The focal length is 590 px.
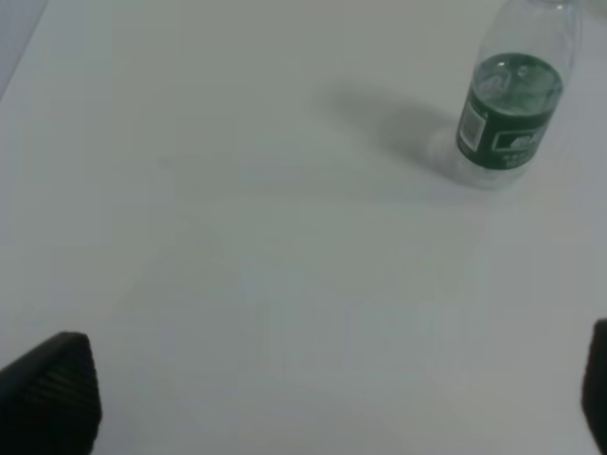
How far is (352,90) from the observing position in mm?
492

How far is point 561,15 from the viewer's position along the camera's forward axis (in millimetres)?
322

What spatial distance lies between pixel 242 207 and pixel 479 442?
210 millimetres

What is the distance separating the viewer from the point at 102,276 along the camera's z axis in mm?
378

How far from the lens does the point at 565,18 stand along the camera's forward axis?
0.324 metres

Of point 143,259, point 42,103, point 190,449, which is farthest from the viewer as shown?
point 42,103

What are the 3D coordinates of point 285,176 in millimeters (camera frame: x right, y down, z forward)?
(-13, -37, 432)

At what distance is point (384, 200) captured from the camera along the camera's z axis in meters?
0.416

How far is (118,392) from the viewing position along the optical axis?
32.8cm

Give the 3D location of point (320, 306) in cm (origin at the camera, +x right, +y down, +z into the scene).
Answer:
(1.0, 4.8, 36.2)

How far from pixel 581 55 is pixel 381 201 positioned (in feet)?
0.813

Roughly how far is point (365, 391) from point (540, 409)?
0.093 metres

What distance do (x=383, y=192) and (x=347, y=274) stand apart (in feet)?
0.250

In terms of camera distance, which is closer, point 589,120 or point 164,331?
point 164,331

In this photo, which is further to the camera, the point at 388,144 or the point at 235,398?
the point at 388,144

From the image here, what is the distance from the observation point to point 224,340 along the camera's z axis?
348 mm

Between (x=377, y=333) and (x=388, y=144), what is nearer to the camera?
(x=377, y=333)

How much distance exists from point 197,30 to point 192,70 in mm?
59

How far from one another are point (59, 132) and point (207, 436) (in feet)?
0.909

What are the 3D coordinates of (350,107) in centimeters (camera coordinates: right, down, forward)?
(3.7, -9.7, 47.9)

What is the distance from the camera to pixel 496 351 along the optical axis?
1.121ft

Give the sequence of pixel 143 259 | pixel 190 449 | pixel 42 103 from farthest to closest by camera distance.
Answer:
pixel 42 103, pixel 143 259, pixel 190 449

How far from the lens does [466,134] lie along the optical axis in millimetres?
385
